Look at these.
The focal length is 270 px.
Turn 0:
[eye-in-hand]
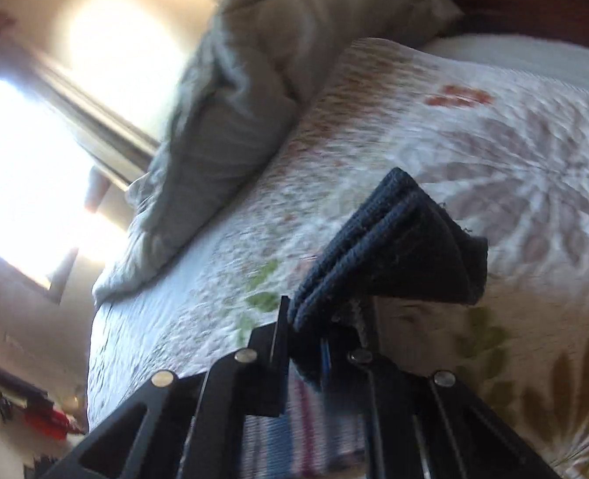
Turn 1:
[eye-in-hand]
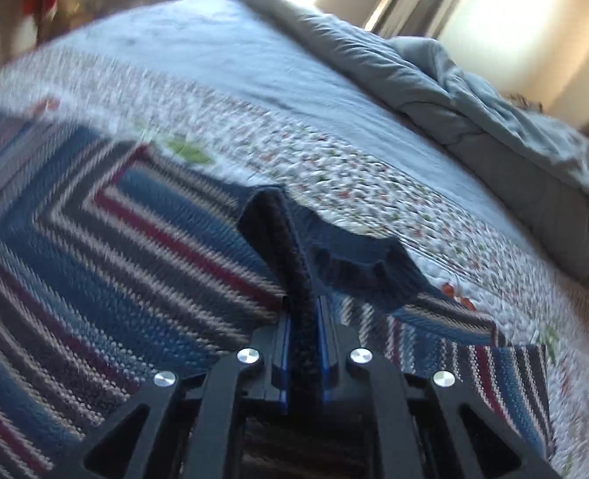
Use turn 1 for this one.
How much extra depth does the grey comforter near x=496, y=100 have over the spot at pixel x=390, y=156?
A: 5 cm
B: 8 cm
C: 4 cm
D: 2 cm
B: 8 cm
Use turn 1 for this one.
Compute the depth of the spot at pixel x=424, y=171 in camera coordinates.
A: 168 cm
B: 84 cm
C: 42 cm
C: 42 cm
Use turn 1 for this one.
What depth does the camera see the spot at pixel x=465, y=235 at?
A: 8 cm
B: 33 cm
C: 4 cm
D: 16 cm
B: 33 cm
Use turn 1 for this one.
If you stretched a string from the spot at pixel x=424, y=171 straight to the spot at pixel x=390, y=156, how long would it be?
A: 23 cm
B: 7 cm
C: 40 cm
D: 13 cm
B: 7 cm
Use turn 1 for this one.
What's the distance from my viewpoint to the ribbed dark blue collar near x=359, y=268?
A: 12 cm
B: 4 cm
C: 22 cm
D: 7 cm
C: 22 cm
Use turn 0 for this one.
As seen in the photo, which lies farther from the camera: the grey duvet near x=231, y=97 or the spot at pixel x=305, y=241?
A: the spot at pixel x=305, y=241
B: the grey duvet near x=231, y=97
B: the grey duvet near x=231, y=97
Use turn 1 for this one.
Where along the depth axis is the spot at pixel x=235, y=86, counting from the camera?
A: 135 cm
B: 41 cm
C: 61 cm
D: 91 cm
B: 41 cm
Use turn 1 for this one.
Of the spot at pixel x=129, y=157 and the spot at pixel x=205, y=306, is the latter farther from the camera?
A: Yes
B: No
B: No
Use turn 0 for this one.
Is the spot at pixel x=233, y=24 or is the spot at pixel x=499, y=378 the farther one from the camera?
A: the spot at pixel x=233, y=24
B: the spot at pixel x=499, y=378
A: the spot at pixel x=233, y=24
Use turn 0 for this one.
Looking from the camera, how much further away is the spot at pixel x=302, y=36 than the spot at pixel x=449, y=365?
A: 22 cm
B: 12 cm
A: 22 cm
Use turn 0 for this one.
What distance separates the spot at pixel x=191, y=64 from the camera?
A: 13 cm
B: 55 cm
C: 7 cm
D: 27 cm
B: 55 cm
